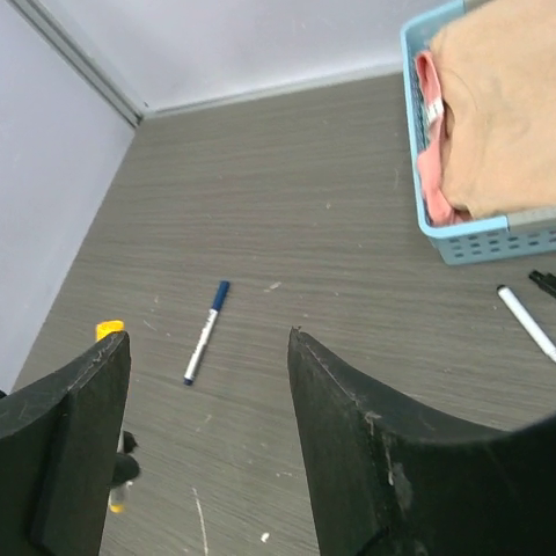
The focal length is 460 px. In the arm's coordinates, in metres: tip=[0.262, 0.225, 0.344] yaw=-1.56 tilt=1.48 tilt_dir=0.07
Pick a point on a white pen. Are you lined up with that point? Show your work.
White pen: at (514, 306)
Where the gripper would land, going straight down: (415, 489)
Offset right in the picture ≈ 0.119 m
Offset up in the picture ≈ 0.136 m
Picture right, in the arm's axes = (cos(yaw), sin(yaw)) = (cos(-1.56), sin(-1.56)) = (0.011, -1.000)
Picture up, in the arm's axes = (-sin(yaw), cos(yaw)) = (1.000, 0.011)
Move = offset right · picture right + offset up · picture up = 0.119 · (0.011, -1.000) + 0.136 · (1.000, 0.011) = (0.137, -0.118) m
New position = tip + move = (0.262, 0.225) + (0.137, -0.118) = (0.399, 0.107) m
Distance to move = √(0.137² + (-0.118)²) = 0.181 m
Lined up (within 0.02 m)? 0.181 ≥ 0.02, so no
